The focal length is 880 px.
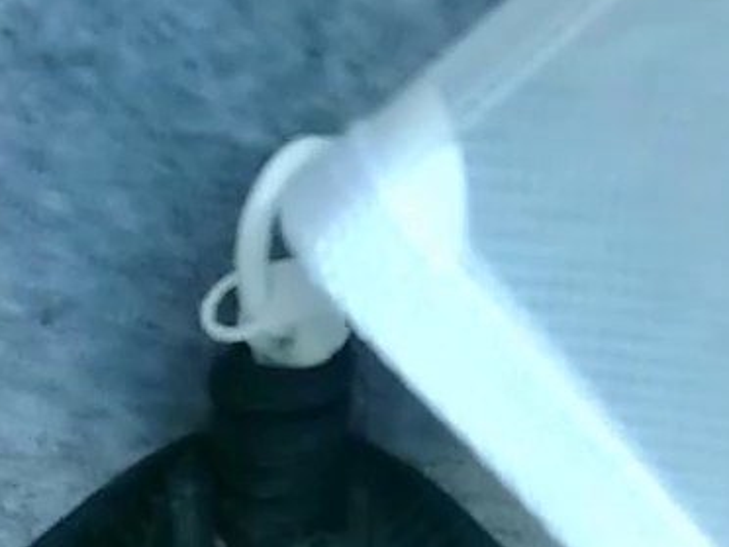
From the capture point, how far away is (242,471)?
105 mm

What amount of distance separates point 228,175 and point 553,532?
0.214 feet

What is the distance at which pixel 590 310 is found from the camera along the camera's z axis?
0.108 m

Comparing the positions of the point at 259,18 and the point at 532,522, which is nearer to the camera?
the point at 259,18

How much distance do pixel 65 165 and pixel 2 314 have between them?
21 millimetres

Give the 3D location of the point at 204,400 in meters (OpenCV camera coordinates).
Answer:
(-0.020, 0.016, 0.110)

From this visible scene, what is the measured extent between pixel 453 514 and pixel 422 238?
3.4 centimetres

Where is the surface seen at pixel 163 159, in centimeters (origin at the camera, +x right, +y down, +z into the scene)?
(-2.3, -1.3, 10.0)

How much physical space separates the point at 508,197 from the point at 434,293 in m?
0.014

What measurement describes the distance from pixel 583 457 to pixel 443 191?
0.041 metres

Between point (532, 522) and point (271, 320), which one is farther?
point (532, 522)

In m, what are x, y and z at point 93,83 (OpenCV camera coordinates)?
(-0.030, -0.021, 0.096)

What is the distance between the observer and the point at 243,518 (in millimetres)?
108

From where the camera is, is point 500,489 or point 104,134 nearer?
point 104,134

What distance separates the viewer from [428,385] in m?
0.111

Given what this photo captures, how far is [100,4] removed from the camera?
0.306 feet

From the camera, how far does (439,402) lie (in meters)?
0.111

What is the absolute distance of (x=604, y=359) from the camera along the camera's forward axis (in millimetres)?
111

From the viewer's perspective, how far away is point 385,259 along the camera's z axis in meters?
0.104

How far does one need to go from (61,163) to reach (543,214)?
0.056 meters

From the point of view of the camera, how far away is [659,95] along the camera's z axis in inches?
3.91
